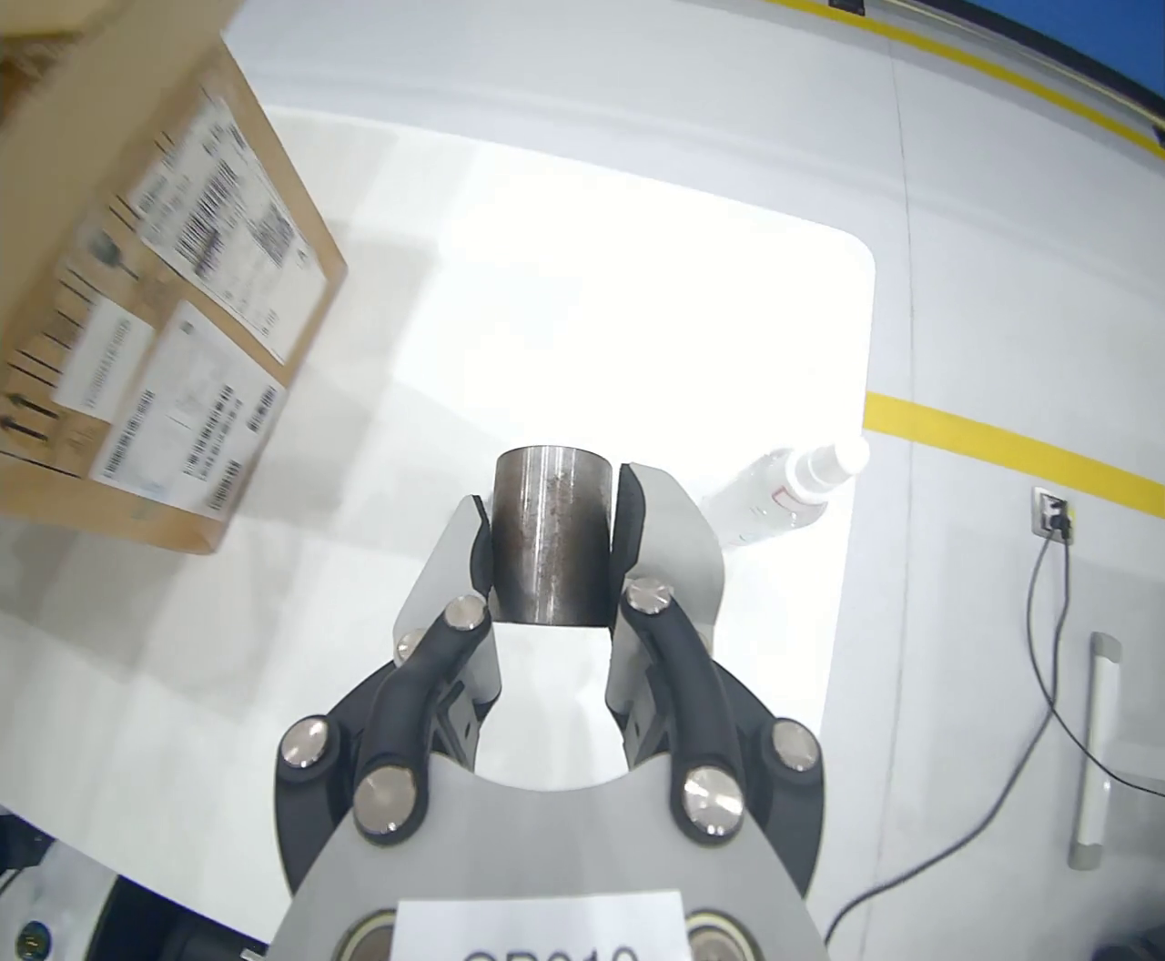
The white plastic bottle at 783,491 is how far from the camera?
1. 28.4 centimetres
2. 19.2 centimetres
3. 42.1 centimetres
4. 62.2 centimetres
2
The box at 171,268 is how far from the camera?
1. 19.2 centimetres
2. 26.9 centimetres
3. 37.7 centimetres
1
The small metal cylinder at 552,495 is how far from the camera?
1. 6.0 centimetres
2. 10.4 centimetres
2
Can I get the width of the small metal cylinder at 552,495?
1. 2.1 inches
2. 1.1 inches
2
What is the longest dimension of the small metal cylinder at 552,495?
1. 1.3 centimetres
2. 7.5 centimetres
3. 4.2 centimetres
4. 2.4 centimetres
3
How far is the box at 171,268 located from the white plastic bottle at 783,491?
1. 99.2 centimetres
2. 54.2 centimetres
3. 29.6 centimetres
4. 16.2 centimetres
3
